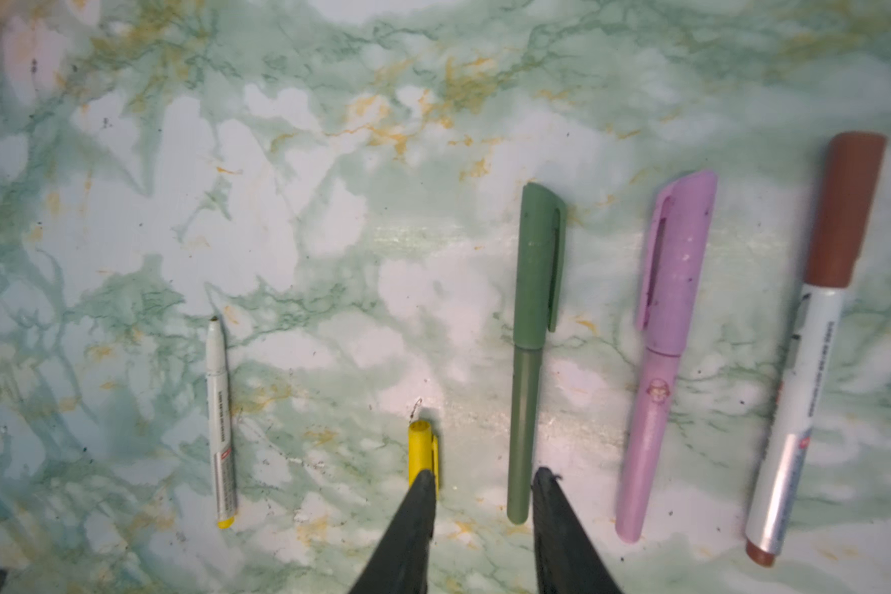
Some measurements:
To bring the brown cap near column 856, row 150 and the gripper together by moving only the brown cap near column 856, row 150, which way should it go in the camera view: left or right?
left

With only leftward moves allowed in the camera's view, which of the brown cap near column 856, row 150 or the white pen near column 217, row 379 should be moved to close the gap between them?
the brown cap

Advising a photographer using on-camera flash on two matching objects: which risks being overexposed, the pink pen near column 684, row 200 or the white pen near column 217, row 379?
the pink pen

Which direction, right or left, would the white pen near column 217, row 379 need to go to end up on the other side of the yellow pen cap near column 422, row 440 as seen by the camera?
right

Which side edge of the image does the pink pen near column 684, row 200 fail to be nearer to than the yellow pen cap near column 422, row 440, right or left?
left

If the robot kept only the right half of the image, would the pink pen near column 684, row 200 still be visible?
yes

